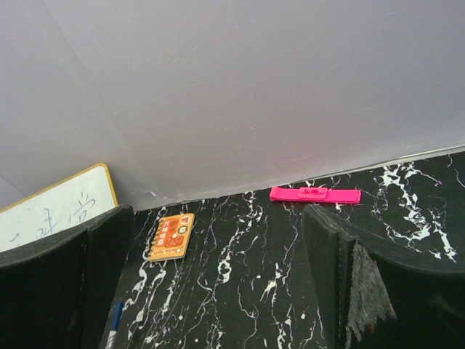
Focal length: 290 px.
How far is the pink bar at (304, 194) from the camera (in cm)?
50.6
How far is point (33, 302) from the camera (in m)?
0.070
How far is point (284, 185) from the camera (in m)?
0.569
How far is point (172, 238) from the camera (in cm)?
56.2
